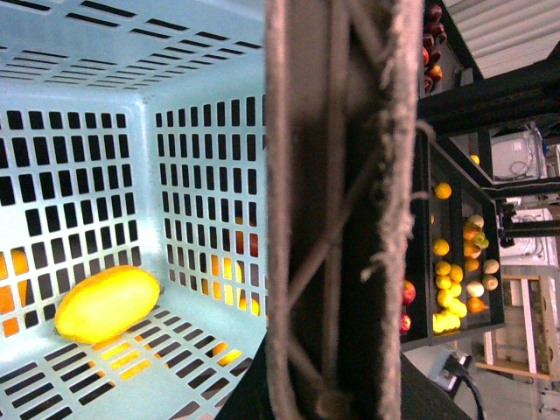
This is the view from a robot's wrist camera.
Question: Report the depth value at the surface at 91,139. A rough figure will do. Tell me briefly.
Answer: The camera is 30 centimetres from the surface at 91,139.

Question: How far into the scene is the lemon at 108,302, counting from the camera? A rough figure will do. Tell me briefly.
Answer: 30 centimetres or so.

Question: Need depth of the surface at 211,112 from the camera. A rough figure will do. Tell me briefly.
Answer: Somewhere near 29 centimetres.

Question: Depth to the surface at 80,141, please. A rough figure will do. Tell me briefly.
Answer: It's roughly 30 centimetres from the lens.

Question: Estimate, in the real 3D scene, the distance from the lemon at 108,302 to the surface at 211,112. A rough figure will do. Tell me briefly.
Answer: Close to 18 centimetres.

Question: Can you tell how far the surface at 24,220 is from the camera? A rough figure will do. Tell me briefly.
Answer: 27 centimetres, roughly.

